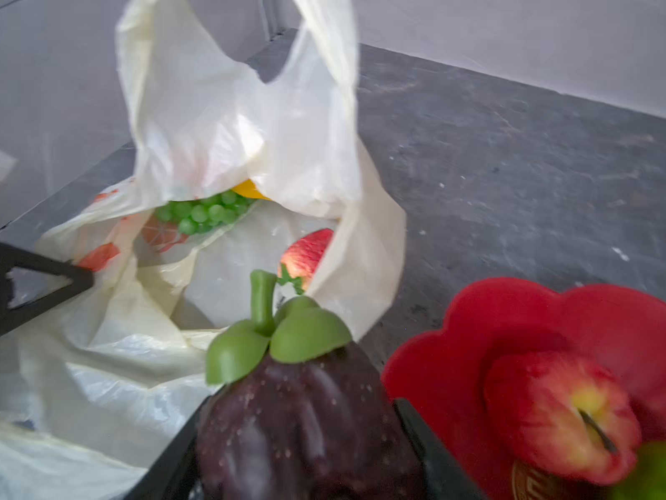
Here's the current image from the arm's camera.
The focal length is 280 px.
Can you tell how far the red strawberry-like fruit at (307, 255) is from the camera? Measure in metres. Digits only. 0.251
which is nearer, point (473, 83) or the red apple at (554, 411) red apple at (554, 411)
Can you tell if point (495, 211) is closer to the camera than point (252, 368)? no
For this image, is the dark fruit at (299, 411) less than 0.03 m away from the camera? no
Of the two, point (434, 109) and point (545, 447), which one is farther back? point (434, 109)
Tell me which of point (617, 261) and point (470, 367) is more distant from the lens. point (617, 261)
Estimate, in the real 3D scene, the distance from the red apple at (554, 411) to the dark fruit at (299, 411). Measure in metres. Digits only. 0.173
